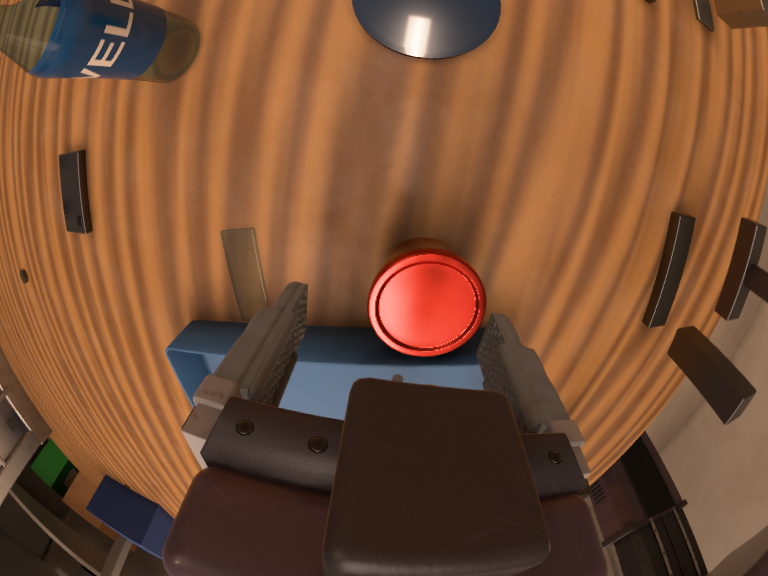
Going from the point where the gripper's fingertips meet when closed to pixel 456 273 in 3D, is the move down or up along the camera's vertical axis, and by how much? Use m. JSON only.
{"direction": "up", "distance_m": 0.026}

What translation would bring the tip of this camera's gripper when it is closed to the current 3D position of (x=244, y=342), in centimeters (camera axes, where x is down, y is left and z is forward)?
(0.2, 5.7, -5.6)

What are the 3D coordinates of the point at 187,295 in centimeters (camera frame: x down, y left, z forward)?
(0.7, 18.7, 24.8)

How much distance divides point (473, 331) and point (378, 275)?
72mm

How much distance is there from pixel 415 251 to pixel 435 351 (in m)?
0.070

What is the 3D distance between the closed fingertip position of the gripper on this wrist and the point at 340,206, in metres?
0.097

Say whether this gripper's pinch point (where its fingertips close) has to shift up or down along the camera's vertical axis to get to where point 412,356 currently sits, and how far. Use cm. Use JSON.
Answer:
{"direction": "down", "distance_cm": 3.2}

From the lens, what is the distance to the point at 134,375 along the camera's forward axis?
1.033ft

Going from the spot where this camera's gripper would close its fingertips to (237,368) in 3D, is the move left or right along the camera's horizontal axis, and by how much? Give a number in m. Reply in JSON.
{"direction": "left", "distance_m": 0.054}

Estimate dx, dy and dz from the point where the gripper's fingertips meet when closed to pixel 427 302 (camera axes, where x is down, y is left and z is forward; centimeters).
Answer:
(-0.8, -1.9, 2.6)

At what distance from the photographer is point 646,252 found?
0.207 meters

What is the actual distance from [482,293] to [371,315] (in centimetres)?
6.9

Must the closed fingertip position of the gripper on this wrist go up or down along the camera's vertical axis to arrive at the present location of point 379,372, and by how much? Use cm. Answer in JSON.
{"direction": "down", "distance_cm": 6.0}

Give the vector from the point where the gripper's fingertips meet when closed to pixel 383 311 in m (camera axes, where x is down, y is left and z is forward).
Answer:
(-0.003, 0.007, 0.031)

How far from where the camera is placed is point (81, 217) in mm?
199

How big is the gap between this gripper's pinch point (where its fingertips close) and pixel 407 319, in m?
0.034

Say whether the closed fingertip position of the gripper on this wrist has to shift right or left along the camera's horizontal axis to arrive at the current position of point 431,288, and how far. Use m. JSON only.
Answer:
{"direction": "right", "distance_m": 0.021}

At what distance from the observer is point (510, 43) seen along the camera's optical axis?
0.481 ft

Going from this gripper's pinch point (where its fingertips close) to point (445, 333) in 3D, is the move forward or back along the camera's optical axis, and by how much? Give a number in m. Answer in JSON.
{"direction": "forward", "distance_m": 0.036}

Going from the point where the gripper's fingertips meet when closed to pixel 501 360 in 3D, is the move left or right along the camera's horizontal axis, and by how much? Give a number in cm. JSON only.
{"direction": "right", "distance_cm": 4.6}
